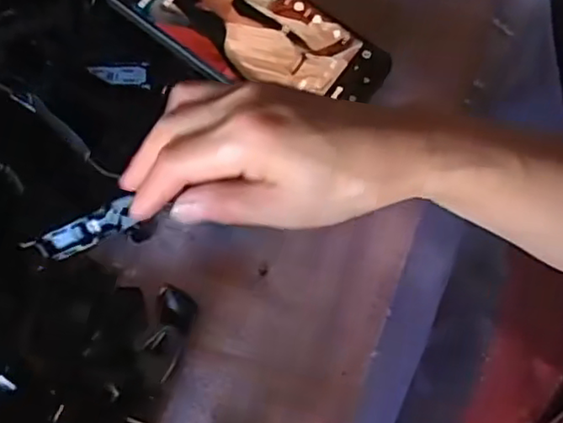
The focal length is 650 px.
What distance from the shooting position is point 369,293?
13.33 inches

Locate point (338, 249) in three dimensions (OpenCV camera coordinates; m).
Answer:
(0.030, 0.020, 0.342)

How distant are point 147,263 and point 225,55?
0.415ft

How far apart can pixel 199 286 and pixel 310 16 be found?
0.17 m

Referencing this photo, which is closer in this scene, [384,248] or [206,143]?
[206,143]

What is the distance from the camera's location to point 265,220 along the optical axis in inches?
11.62

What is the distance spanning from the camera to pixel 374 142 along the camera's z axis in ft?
0.91

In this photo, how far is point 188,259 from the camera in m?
0.34

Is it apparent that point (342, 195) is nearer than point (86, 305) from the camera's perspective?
Yes

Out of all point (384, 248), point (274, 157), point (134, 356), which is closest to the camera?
point (274, 157)

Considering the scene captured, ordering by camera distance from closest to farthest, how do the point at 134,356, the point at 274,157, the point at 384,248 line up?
the point at 274,157, the point at 134,356, the point at 384,248

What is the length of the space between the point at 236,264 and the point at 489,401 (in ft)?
0.62

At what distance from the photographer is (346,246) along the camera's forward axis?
343 millimetres

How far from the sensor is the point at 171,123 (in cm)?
29.4

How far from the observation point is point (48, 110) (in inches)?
13.55

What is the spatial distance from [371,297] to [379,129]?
9.8cm

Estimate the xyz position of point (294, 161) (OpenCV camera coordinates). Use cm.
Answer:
(0.5, -2.1, 27.1)

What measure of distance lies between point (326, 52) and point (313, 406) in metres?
0.20

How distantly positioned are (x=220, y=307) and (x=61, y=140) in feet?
0.41

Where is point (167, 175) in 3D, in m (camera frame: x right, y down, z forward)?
(-0.051, -0.016, 0.285)

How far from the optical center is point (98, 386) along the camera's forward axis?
0.995 feet

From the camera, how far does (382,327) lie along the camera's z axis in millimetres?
333
